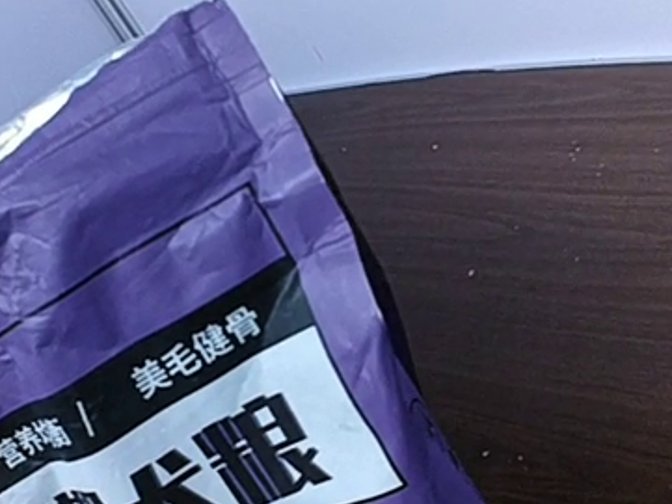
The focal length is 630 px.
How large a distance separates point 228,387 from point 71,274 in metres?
0.04

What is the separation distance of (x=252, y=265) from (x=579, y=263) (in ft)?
1.12

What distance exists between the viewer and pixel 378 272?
0.14m

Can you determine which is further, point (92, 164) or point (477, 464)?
point (477, 464)

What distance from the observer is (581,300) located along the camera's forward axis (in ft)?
1.32

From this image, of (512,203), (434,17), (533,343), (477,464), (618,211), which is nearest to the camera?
(477,464)

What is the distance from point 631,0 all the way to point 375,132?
0.997 ft

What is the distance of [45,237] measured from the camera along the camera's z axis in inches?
5.23

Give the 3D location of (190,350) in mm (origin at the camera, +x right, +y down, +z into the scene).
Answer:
(-33, 23, 142)

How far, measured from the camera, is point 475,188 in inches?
20.93

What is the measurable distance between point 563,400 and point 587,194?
0.18 m

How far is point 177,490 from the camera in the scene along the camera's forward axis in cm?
14.6

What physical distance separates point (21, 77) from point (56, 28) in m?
0.10

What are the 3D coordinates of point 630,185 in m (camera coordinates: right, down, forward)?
(0.229, -0.054, 0.455)

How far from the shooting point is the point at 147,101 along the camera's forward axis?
0.446 ft

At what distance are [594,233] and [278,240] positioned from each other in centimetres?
36.1

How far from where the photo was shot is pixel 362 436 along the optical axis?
0.465 feet

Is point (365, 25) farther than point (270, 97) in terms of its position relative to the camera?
Yes

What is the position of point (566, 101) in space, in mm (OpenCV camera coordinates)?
(219, -145, 565)

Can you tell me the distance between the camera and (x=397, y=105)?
69.4 centimetres

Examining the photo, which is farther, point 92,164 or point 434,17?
point 434,17

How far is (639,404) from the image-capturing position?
331mm

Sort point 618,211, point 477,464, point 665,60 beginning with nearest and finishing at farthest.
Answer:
1. point 477,464
2. point 618,211
3. point 665,60
